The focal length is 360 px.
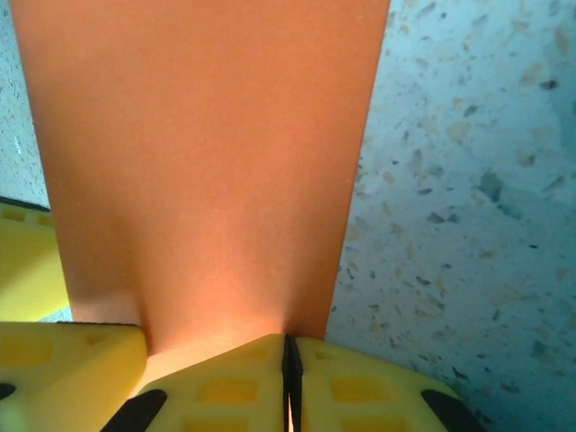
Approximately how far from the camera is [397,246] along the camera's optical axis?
0.066 metres

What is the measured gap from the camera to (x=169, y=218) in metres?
0.092

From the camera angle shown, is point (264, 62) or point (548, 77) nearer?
point (548, 77)

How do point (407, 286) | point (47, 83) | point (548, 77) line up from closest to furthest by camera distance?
point (548, 77), point (407, 286), point (47, 83)

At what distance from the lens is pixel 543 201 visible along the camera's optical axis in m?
0.049

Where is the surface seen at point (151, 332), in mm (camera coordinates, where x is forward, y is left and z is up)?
(107, 41, -35)

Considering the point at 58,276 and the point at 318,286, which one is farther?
the point at 58,276

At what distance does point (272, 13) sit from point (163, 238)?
6.0 centimetres

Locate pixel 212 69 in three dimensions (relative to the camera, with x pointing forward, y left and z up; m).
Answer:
(0.074, 0.015, 0.030)

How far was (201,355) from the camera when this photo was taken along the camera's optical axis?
105 millimetres

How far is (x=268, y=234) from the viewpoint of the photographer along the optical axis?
81 millimetres

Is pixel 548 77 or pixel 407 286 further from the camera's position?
pixel 407 286

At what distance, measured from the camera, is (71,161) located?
0.094 metres

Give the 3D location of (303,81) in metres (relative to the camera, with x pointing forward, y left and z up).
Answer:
(0.066, -0.003, 0.025)

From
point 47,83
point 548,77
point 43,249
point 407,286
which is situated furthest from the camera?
point 43,249

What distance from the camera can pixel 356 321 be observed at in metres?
0.077

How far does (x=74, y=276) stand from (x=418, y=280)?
0.101 metres

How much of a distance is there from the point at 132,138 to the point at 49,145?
0.027 m

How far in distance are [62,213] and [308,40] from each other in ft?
0.277

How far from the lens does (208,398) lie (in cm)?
6.5

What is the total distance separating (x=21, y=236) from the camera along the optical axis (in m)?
0.124

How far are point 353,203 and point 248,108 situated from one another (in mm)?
28
